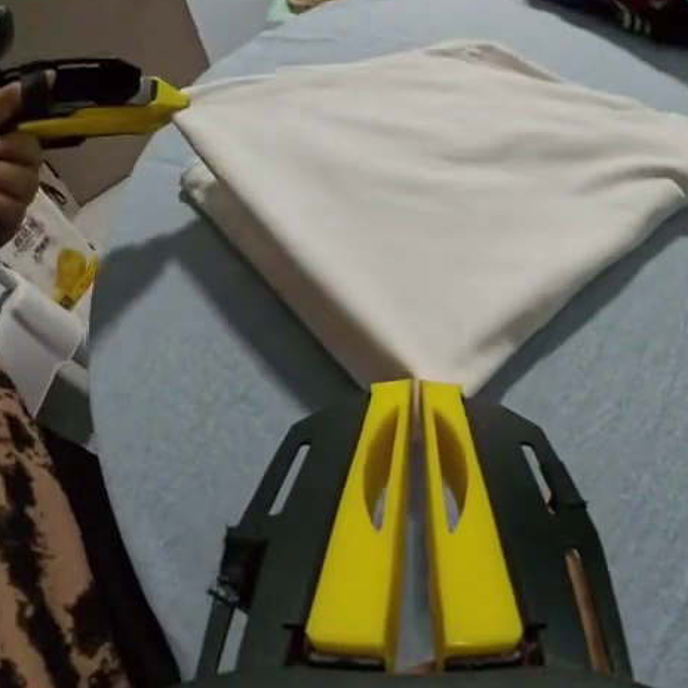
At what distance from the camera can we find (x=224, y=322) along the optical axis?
28.2cm

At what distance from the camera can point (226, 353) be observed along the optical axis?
0.886 ft

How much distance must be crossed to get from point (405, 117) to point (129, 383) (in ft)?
0.972

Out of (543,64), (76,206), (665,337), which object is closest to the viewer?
(665,337)

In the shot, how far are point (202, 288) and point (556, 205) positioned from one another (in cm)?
25.8

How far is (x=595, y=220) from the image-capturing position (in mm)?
237

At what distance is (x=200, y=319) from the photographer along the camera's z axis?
289 mm

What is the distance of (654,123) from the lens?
0.273 m

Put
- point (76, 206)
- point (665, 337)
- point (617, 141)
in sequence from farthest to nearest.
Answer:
point (76, 206) → point (617, 141) → point (665, 337)

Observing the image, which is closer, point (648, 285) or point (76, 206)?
point (648, 285)

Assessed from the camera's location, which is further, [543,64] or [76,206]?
[76,206]

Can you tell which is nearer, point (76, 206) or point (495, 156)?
point (495, 156)

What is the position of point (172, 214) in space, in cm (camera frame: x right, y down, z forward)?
(-15.6, -11.8, 35.8)

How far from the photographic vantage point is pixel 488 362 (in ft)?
0.678

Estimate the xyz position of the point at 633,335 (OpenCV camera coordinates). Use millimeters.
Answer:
(177, -11, 215)

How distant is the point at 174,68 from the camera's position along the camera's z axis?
70.74 inches

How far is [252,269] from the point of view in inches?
11.76

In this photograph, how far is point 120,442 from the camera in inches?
10.17

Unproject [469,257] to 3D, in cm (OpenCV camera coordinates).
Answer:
(7.5, -5.5, 24.5)

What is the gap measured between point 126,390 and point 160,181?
0.229 m

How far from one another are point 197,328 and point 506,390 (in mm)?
208

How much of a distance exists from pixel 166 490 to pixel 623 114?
470 mm

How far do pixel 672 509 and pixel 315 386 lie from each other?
0.217m
